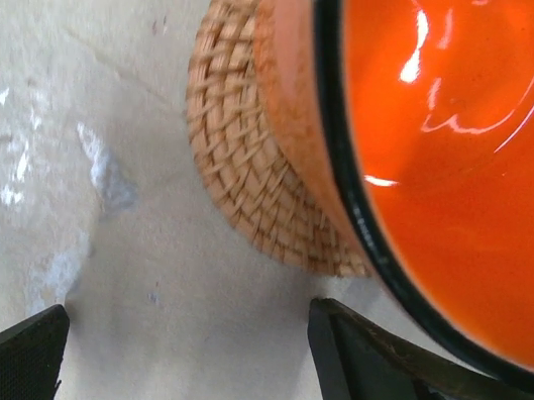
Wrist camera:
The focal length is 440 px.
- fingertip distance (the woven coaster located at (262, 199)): 5 cm
